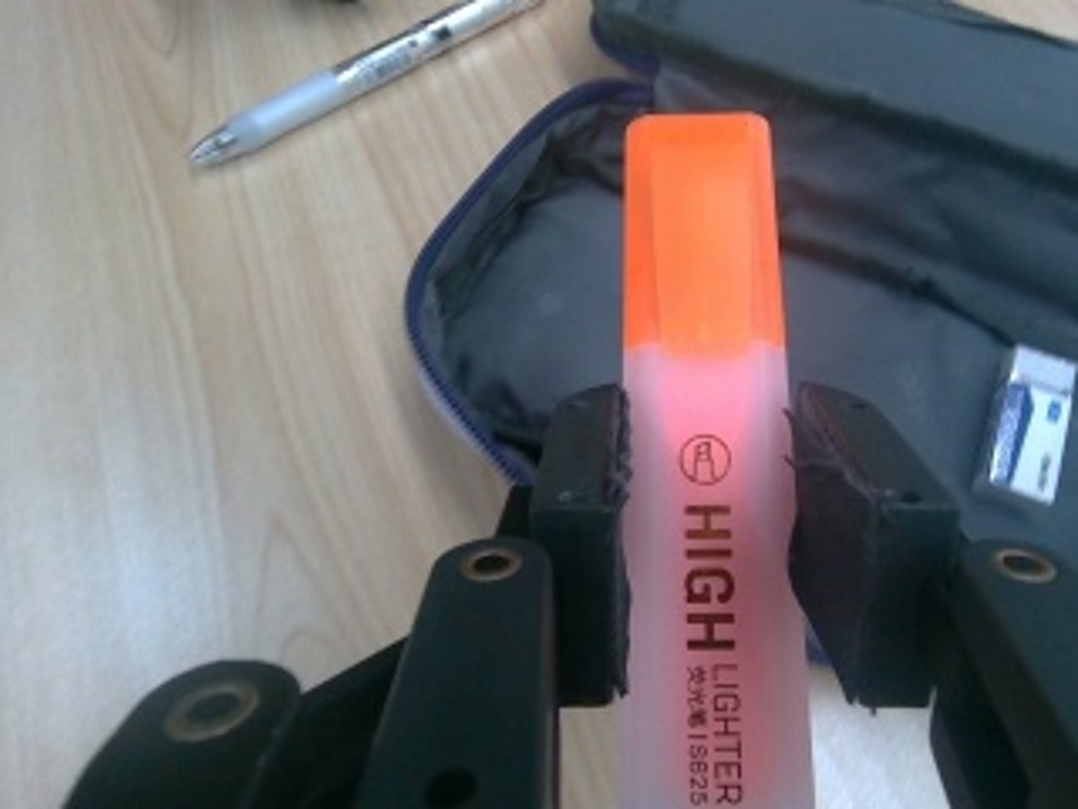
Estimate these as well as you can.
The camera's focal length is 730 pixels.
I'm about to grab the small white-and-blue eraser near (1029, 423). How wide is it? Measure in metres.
0.018 metres wide.
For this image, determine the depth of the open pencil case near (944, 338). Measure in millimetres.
216 millimetres.
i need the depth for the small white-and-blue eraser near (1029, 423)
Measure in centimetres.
Its depth is about 19.3 centimetres.
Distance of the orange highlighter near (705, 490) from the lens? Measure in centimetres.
The depth is 8.9 centimetres.
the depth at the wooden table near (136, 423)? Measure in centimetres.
Somewhere near 20.2 centimetres.
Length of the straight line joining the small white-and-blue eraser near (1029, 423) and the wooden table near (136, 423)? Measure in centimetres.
It's about 24.4 centimetres.
